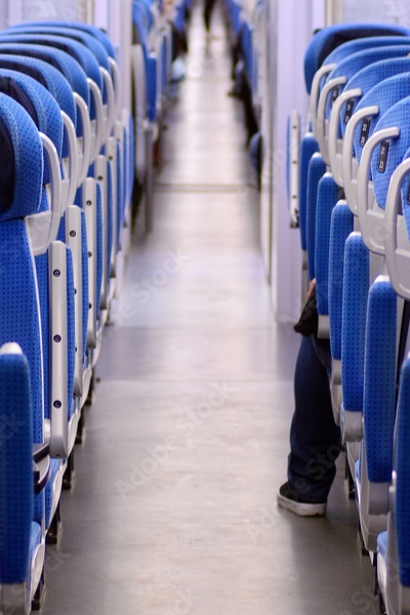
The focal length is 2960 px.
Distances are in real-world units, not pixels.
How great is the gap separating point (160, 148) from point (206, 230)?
6.42 m

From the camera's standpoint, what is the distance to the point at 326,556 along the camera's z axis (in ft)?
28.7

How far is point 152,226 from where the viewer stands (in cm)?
2061

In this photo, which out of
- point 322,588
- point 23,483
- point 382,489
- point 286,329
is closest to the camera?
point 23,483

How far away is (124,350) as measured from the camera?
551 inches

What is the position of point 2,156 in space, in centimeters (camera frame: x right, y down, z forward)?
(-42, -32, 620)

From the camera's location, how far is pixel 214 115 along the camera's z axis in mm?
33743

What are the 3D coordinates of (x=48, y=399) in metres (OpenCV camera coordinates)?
(-0.39, 0.23, 7.37)

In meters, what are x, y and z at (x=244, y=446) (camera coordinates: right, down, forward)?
(0.15, 0.52, 11.02)

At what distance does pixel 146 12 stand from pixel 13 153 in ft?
58.7

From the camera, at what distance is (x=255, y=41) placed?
26157 millimetres

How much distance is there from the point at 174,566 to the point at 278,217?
278 inches

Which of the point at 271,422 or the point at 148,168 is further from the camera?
the point at 148,168

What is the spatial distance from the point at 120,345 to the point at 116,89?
1229mm

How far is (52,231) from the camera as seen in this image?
281 inches

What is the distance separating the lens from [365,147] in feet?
21.7

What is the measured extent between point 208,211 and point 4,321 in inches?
612

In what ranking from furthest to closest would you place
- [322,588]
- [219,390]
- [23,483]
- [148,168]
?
[148,168] > [219,390] > [322,588] > [23,483]

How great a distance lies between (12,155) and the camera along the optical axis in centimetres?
621

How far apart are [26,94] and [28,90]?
0.8 inches

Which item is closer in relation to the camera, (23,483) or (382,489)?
(23,483)

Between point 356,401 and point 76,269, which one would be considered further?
point 76,269

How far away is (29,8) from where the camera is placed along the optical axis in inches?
632
